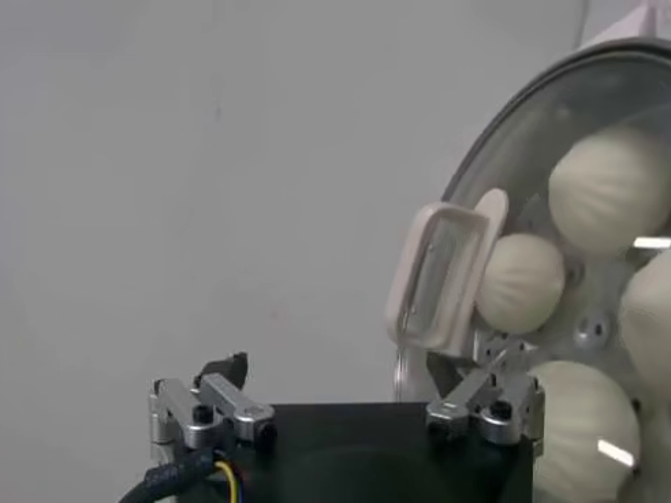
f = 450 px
From the look of it, pixel 209,30 is 55.1 cm from the camera.
From the lens, pixel 316,350 is about 57.2 cm away.
The distance from the camera to pixel 22,32 is 50.2 cm.
Between pixel 332,49 and pixel 49,249, the lens is nearest to pixel 49,249.
From the lens, pixel 66,174 is about 50.8 cm away.
The range from the camera to pixel 85,167 is 51.4 cm.
